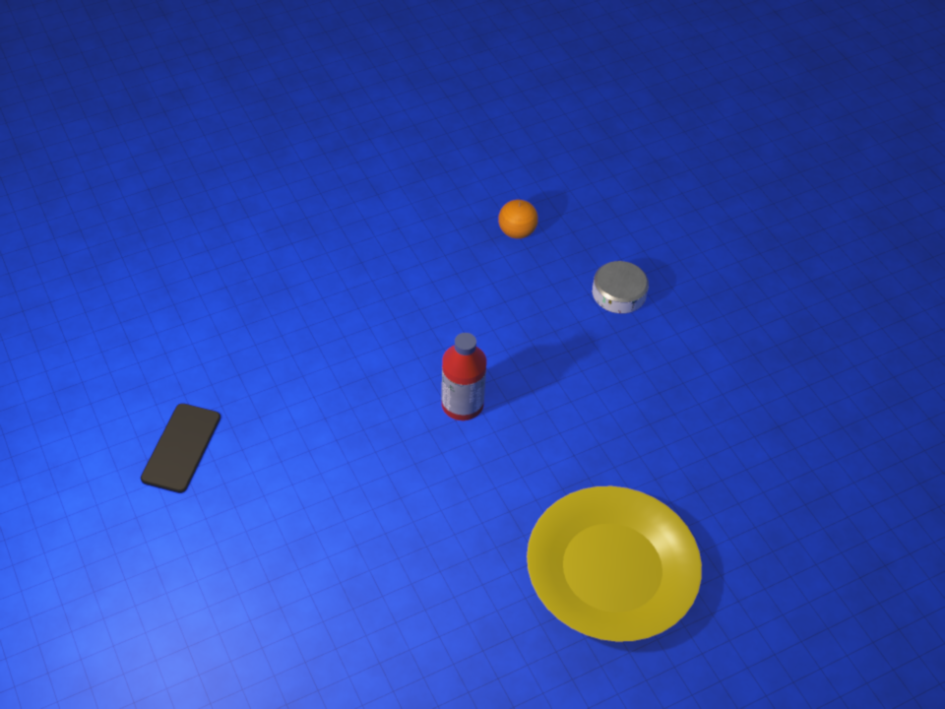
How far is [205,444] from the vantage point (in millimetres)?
1865

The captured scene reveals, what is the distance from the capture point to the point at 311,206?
85.30 inches

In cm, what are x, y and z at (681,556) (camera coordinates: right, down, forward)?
(28.1, 27.2, 177.5)

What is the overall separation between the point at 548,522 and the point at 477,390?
21.4cm

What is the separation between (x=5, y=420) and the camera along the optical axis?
1888 millimetres

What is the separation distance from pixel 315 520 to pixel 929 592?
83.4 cm

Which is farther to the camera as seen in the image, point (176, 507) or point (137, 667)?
point (176, 507)

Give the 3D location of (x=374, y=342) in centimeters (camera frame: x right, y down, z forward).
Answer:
(-14.8, -1.9, 199.8)

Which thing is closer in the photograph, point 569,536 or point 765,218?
point 569,536

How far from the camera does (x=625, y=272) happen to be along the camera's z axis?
205.4 cm

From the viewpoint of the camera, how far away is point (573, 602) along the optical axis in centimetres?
173.4

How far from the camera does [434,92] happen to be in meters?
2.35

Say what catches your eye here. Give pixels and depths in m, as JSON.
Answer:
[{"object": "bottle", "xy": [464, 378], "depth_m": 1.834}, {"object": "plate", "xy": [614, 563], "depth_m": 1.776}]

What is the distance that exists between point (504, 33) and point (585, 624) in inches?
47.52

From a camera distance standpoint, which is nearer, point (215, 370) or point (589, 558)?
point (589, 558)

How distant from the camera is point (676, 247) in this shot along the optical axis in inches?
84.15

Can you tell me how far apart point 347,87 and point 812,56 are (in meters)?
0.86

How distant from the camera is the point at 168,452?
185.5 centimetres
